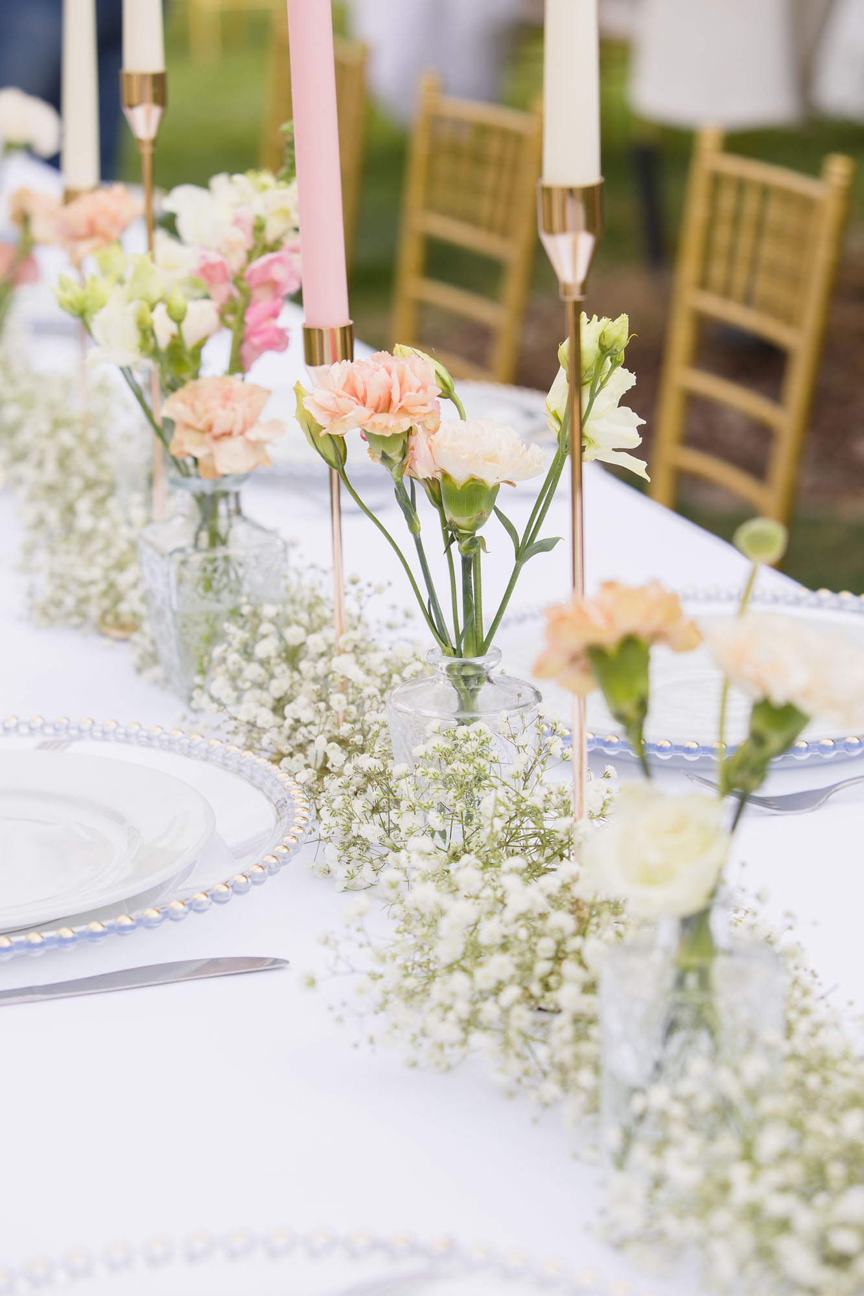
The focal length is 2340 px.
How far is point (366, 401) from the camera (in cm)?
104.3
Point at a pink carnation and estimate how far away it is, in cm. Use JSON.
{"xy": [376, 395], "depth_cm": 104.2}
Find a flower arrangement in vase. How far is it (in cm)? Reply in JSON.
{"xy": [194, 404], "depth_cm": 125.0}
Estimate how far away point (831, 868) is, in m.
1.136
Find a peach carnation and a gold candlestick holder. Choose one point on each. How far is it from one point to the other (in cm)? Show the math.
Peach carnation: at (610, 630), depth ~ 85.5 cm
Gold candlestick holder: at (573, 263), depth ~ 99.2 cm
Gap in the image plane ~ 15.7 cm
Depth gap = 99.2 - 85.5 = 13.7 cm
Straight-line distance = sqrt(gap in the image plane**2 + depth gap**2) = sqrt(15.7**2 + 13.7**2) = 20.8 cm
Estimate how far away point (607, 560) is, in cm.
160.4
